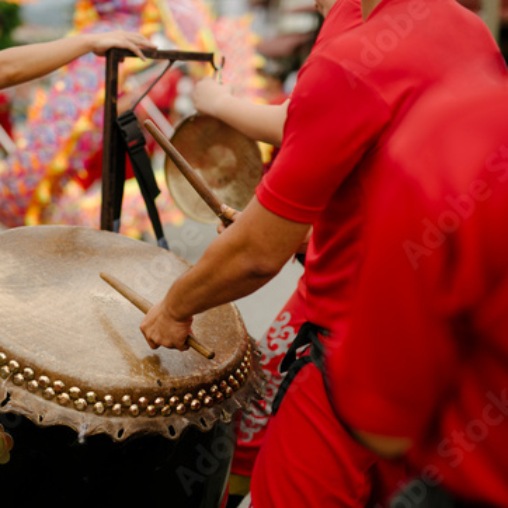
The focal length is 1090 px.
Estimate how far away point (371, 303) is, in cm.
146.7
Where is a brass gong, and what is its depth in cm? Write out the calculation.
Position in the image: (214, 166)
Endpoints: (206, 115), (216, 222)
Apparent span = sqrt((216 - 206)^2 + (222 - 115)^2) = 107 px
True span ≈ 26.3 cm
Distance = focal length * true span / apparent span = 1090 * 26.3 / 107 = 267.9 cm
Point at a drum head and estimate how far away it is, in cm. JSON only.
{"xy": [84, 333], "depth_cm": 204.3}
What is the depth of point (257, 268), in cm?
178.7
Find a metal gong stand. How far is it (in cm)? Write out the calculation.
Position in the image: (131, 142)
Endpoints: (117, 232), (145, 49)
Apparent span = sqrt((145 - 117)^2 + (232 - 49)^2) = 185 px
True span ≈ 43.8 cm
Distance = focal length * true span / apparent span = 1090 * 43.8 / 185 = 258.1 cm
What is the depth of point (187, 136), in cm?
268.2
